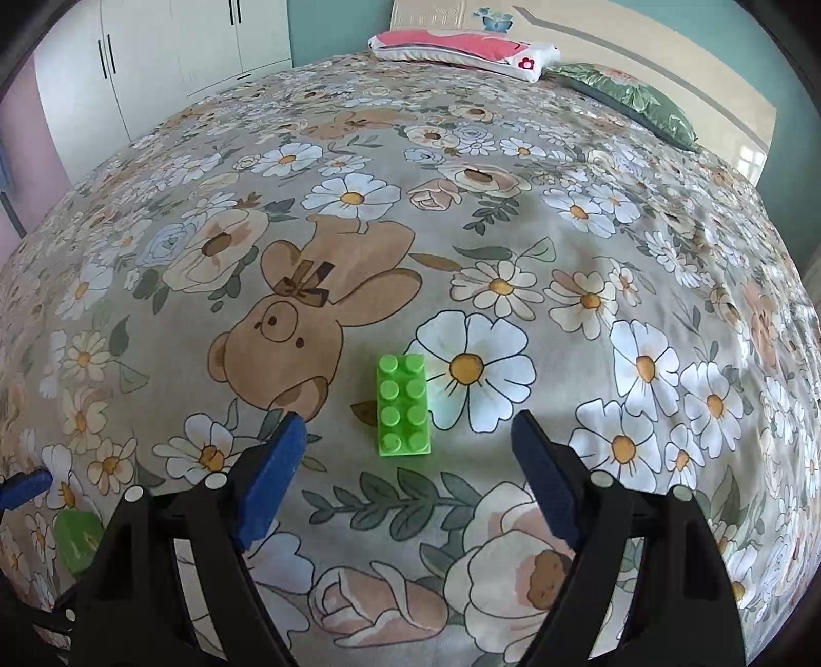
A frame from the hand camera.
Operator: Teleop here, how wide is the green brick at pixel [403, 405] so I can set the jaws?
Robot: 21 millimetres.
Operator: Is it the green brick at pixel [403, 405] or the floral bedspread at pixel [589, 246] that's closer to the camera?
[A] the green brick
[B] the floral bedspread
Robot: [A] the green brick
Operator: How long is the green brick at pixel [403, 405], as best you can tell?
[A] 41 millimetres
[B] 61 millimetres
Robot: [A] 41 millimetres
